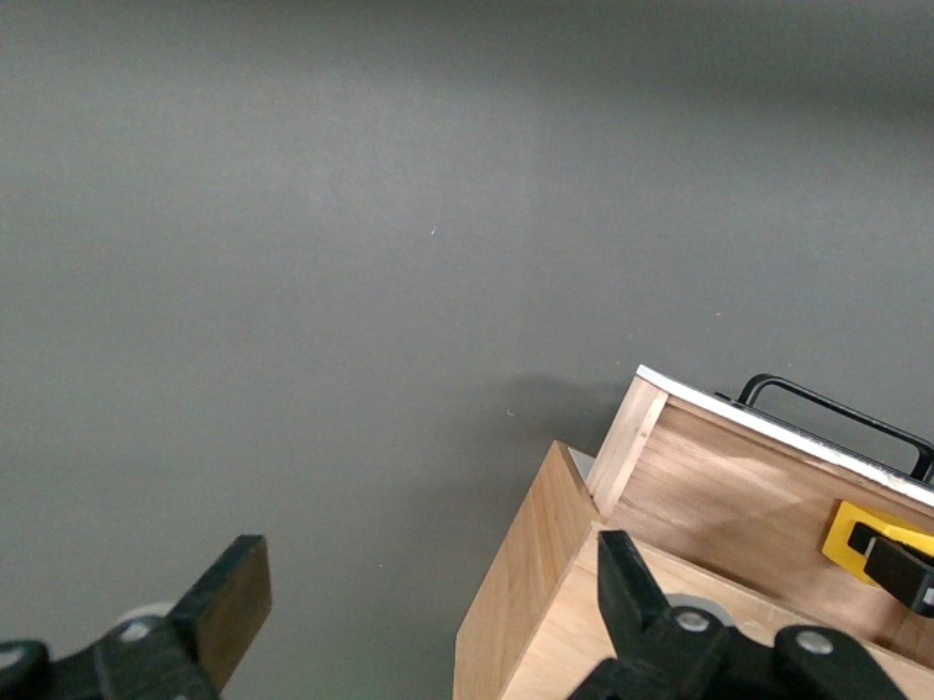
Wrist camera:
> Horizontal alignment with the handle at (753, 387) requires moving which way, left or right?
Right
> Does the end effector have to travel left to line up with the yellow block? Write 1 for yes and 0 for no.
0
> From the tips of the fingers, how far forward along the approach axis is the handle at (753, 387)? Answer in mm. Roughly is fine.
Around 294 mm
> How far to go forward till I'm level with the yellow block? Answer in mm. Roughly is fine.
Around 259 mm
